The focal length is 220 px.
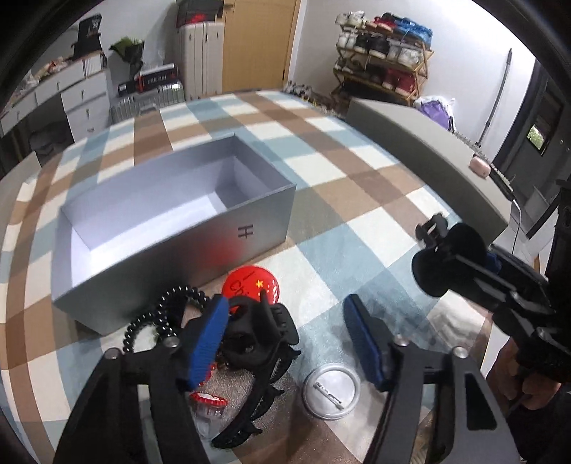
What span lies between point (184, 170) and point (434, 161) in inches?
15.59

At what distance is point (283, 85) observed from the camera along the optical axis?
77.48 inches

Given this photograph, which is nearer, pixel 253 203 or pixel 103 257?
pixel 253 203

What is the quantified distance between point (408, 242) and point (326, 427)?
200 mm

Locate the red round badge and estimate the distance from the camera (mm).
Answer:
(251, 283), 160 mm

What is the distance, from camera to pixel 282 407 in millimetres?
115

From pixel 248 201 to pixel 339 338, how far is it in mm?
117

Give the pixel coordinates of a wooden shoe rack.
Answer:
(385, 46)

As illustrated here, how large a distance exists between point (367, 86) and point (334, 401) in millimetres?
1736

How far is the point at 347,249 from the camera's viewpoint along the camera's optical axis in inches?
7.93

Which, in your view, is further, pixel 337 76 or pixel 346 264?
pixel 337 76

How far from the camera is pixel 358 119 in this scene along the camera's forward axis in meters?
0.42

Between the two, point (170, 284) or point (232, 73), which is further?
point (232, 73)

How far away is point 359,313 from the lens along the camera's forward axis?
0.309 feet

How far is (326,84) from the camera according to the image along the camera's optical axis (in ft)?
5.42

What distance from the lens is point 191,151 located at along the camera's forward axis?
0.17m

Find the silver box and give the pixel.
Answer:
(171, 228)

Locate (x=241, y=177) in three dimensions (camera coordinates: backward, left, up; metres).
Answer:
(-0.208, 0.045, 0.065)

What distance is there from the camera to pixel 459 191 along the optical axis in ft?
0.95

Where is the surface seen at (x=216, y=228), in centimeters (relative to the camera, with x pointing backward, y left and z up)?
(-12.7, 4.2, 0.9)
